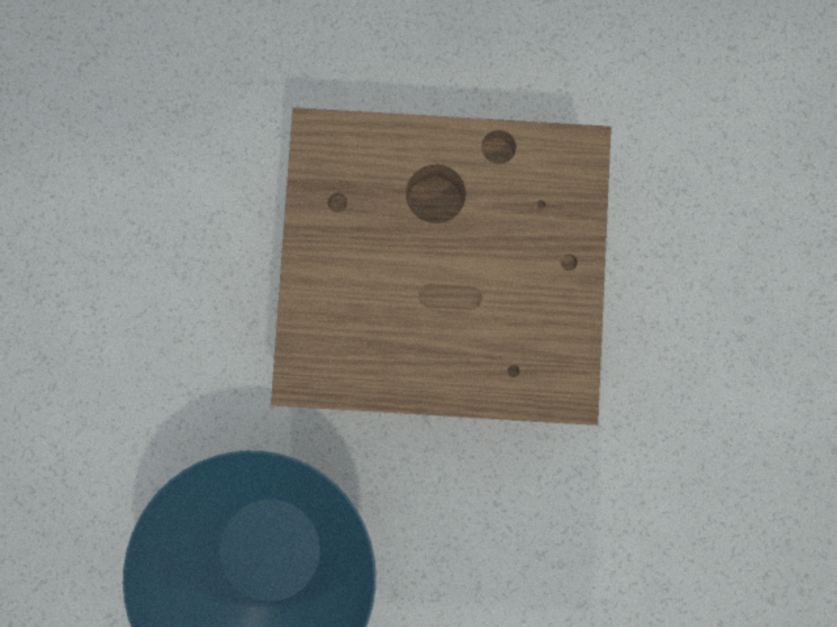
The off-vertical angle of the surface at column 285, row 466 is 37 degrees.
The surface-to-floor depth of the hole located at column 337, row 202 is 0.2 inches.
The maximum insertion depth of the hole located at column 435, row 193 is 0.9 inches.
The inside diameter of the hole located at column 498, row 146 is 0.7 inches.
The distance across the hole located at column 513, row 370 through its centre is 0.2 inches.
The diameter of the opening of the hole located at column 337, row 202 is 0.4 inches.
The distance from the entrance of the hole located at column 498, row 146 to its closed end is 0.5 inches.
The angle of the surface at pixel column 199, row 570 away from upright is 45 degrees.
